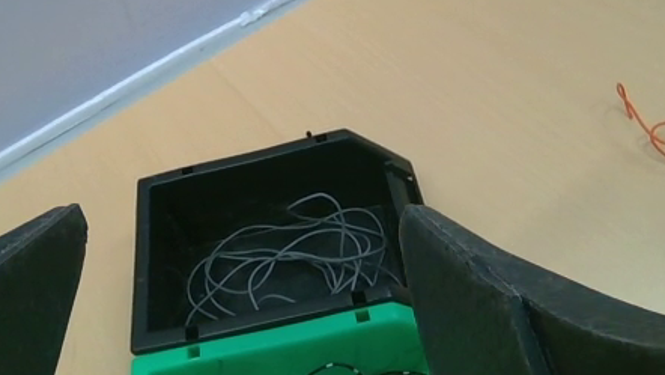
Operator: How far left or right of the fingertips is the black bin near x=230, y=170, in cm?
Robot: Left 1.5 centimetres.
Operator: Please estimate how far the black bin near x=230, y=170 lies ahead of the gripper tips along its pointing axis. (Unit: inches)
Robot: 5.8 inches.
